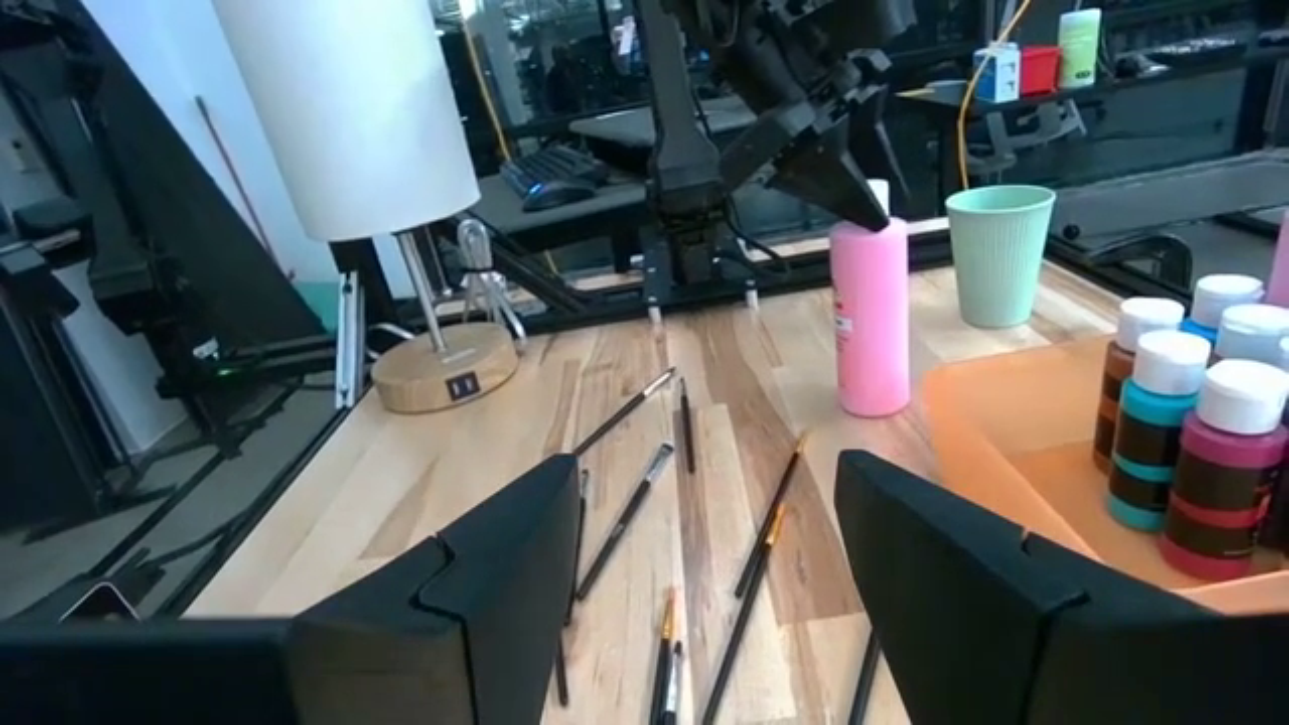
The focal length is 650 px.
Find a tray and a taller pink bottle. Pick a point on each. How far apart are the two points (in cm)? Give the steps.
Tray: at (1010, 403), depth ≈ 38.7 cm
Taller pink bottle: at (867, 252), depth ≈ 41.1 cm
Difference across the image ≈ 12.2 cm
Depth difference = 41.1 - 38.7 = 2.4 cm
Distance = √(difference across the image² + depth difference²) = √(12.2² + 2.4²) = 12.4 cm
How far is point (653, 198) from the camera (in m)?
0.671
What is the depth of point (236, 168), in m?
2.977
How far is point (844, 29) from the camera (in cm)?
37.2
